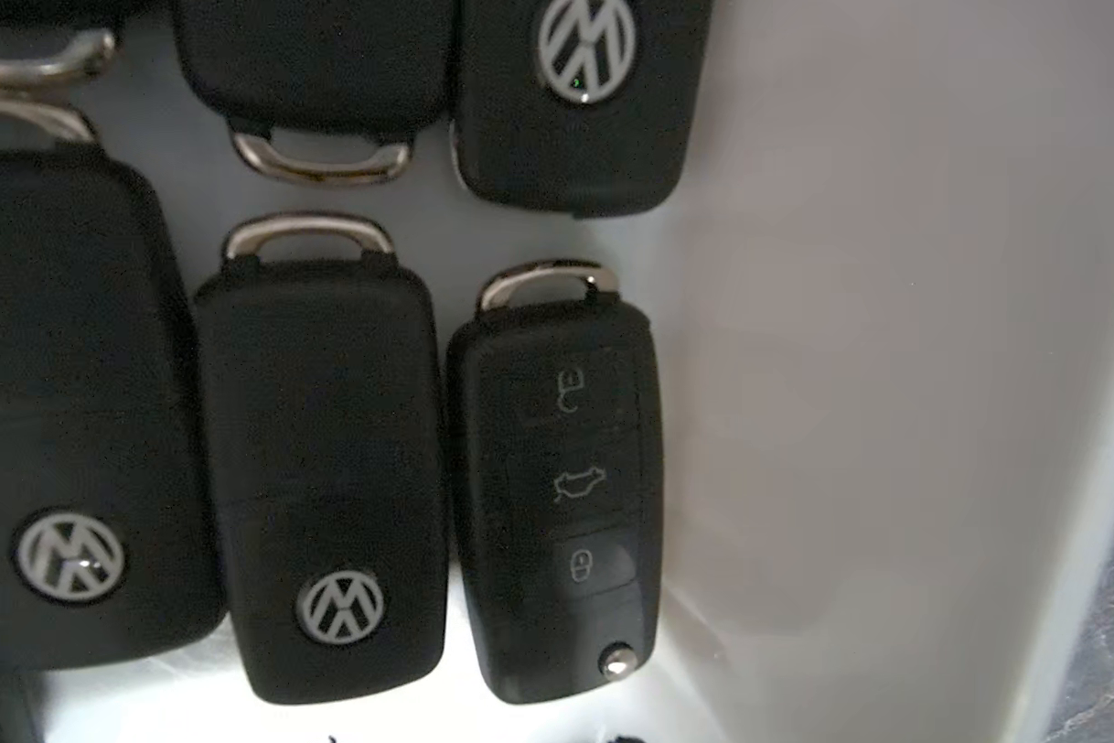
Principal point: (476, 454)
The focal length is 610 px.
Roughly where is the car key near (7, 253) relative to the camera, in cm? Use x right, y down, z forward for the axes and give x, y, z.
[-5.2, -1.9, 6.8]
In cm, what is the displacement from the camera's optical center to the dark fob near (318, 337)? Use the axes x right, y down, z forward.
[-2.0, -1.2, 7.9]
